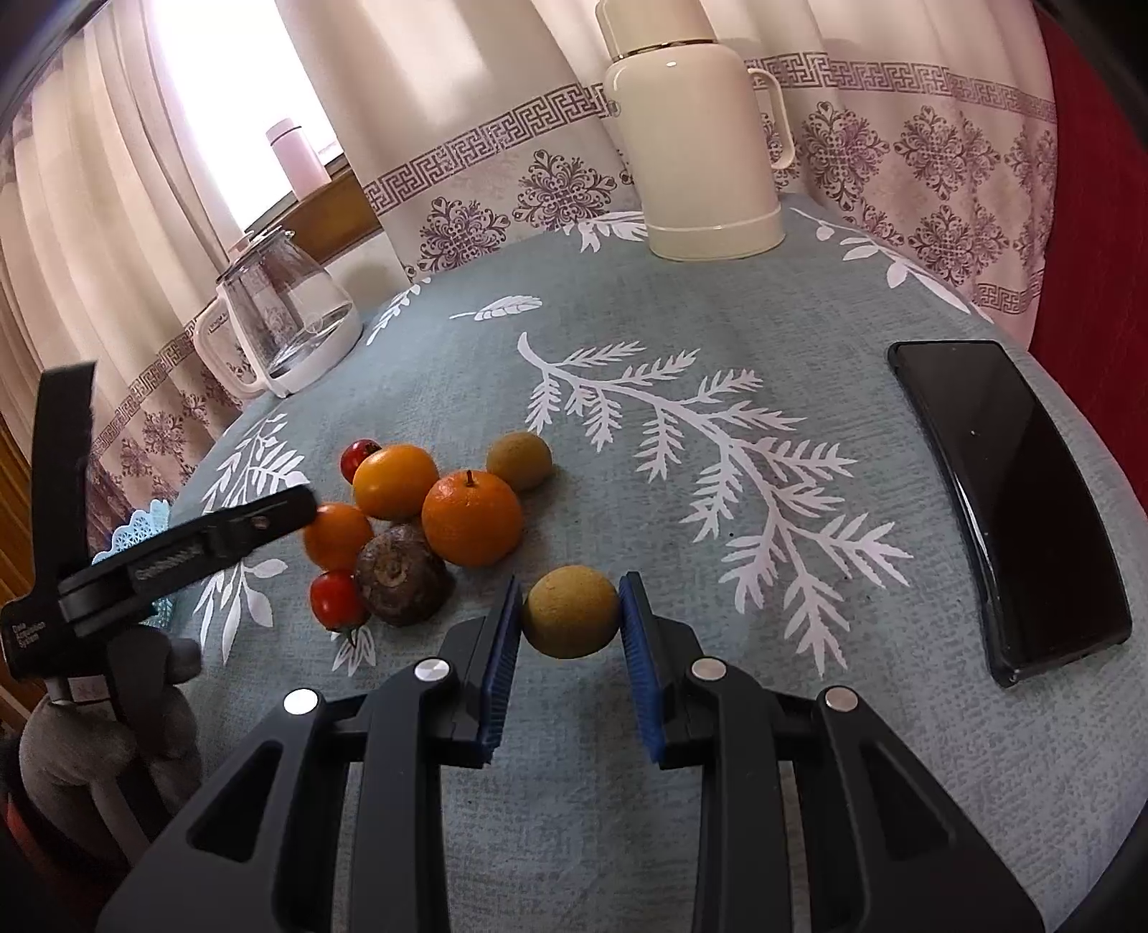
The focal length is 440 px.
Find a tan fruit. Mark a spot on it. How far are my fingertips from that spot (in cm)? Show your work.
Where the fingertips would meet: pixel (574, 595), depth ~ 12.9 cm
Tan fruit: pixel (572, 607), depth ~ 11.0 cm
Forward = object depth - fingertip depth = 11.0 - 12.9 = -1.9 cm
Right of the fingertips ~ -0.1 cm
Down from the fingertips ~ -0.2 cm
Distance = sqrt(forward**2 + right**2 + down**2) = sqrt((-1.9)**2 + (-0.1)**2 + (-0.2)**2) = 1.9 cm
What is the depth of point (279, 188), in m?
0.618
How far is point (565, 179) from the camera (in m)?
0.487
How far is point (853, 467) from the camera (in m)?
0.147
